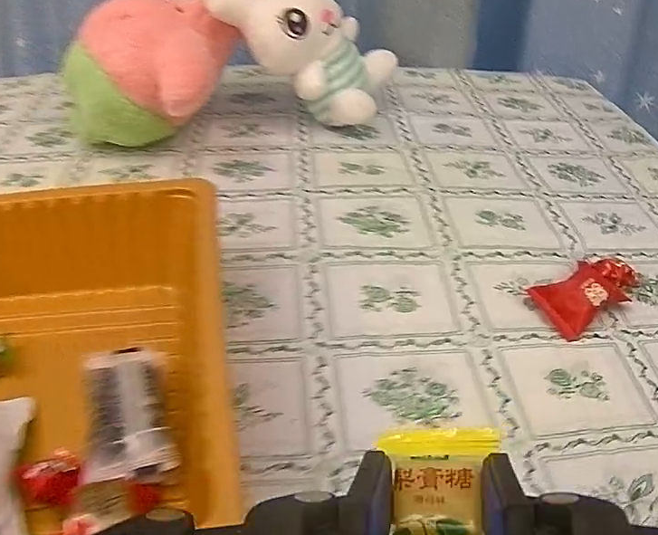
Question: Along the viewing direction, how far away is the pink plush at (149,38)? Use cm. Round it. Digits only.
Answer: 54

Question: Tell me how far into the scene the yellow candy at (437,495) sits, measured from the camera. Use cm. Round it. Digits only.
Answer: 14

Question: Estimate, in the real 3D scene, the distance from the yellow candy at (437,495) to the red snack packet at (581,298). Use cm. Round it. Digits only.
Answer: 32

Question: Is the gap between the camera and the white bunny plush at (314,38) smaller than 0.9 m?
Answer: yes

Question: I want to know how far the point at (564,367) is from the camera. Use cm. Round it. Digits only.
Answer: 39

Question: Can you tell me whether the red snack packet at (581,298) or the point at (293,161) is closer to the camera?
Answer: red snack packet at (581,298)

